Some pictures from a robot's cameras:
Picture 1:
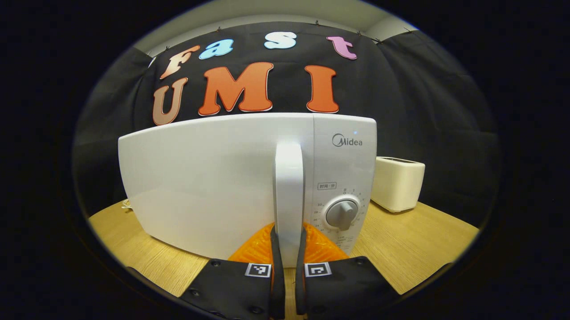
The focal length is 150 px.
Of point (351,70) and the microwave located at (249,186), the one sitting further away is point (351,70).
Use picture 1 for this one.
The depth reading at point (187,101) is 561 millimeters.
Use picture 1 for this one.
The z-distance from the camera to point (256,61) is 556 millimeters.
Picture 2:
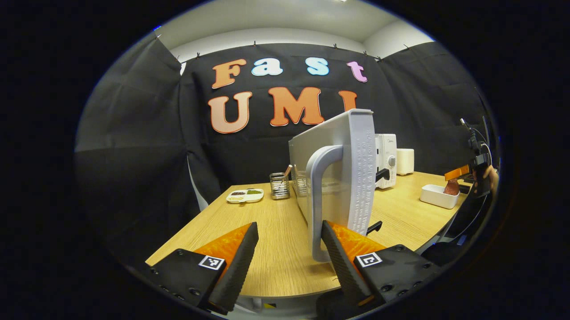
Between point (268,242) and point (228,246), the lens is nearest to point (228,246).
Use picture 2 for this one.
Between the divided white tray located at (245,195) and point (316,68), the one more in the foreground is the divided white tray located at (245,195).
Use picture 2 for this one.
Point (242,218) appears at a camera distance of 396 millimeters.
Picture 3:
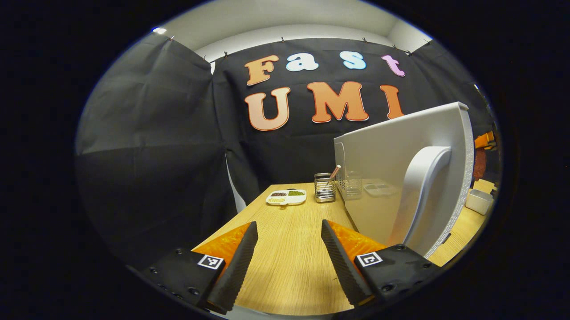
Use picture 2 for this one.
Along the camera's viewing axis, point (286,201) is 522 millimeters out.
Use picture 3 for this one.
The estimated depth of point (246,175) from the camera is 1031 millimeters.
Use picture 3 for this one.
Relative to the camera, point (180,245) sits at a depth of 473 millimeters.
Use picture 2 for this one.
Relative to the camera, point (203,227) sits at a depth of 316 millimeters.
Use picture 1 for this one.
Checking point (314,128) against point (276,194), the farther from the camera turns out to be point (314,128).
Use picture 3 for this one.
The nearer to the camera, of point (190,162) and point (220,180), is point (190,162).
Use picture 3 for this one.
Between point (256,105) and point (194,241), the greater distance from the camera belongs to point (256,105).
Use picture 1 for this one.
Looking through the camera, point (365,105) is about 609 millimeters away.
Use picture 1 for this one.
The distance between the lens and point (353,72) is 582 millimeters.
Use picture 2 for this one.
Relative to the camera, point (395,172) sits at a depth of 461 millimeters.
